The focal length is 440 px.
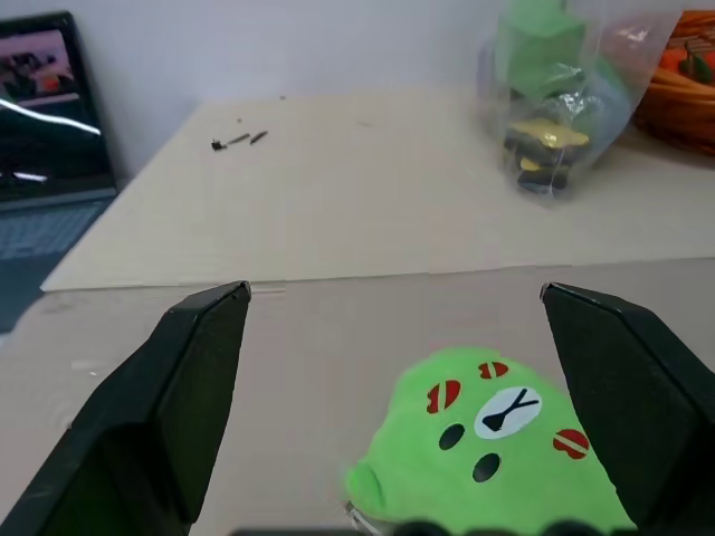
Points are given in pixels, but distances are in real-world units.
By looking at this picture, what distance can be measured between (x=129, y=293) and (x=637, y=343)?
12.46 inches

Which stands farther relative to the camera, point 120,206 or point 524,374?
point 120,206

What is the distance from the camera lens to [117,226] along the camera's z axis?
0.374 metres

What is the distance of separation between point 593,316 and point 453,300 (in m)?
0.193

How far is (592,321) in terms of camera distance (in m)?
0.085

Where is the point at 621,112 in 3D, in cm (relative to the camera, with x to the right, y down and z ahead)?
(22.0, -13.2, 36.3)

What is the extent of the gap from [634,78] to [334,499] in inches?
15.56

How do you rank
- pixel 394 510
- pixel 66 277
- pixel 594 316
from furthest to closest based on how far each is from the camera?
1. pixel 66 277
2. pixel 394 510
3. pixel 594 316

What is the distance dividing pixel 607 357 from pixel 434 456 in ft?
0.331

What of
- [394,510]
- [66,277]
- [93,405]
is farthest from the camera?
[66,277]

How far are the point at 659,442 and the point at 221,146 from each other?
0.496 m

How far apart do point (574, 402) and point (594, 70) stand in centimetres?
36.4

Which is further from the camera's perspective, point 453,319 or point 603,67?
point 603,67

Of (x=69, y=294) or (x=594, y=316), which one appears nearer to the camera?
(x=594, y=316)

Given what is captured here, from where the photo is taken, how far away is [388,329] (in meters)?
0.263

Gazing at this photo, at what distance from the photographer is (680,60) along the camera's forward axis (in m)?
0.446

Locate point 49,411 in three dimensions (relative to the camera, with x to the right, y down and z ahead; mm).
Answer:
(-170, 78, 239)

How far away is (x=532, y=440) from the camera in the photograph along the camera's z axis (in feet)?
0.478

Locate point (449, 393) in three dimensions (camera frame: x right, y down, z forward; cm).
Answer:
(3.7, 5.0, 17.9)

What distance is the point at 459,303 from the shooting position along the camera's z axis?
0.273 m

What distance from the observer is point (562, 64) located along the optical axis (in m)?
0.349

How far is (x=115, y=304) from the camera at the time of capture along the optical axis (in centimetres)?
30.4

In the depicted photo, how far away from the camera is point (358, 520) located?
17.7cm
